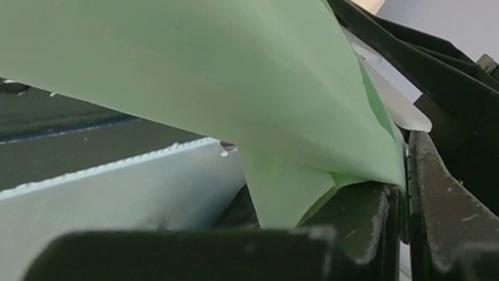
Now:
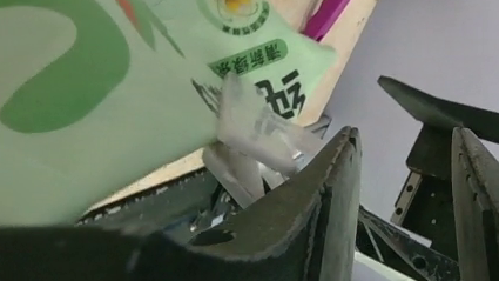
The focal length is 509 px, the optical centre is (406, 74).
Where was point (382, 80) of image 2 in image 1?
moved
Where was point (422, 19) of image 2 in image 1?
out of view
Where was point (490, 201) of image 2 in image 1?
on the gripper
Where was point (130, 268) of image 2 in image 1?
on the gripper
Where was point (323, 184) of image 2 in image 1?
on the gripper
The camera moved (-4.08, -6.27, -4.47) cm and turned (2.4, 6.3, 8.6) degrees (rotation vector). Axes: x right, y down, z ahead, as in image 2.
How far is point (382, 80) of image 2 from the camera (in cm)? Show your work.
Match in image 1: it moved, so can't triangulate
Estimated depth: about 37.1 cm
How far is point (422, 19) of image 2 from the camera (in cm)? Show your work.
Match in image 1: out of view, so can't triangulate
Estimated depth: about 97.8 cm
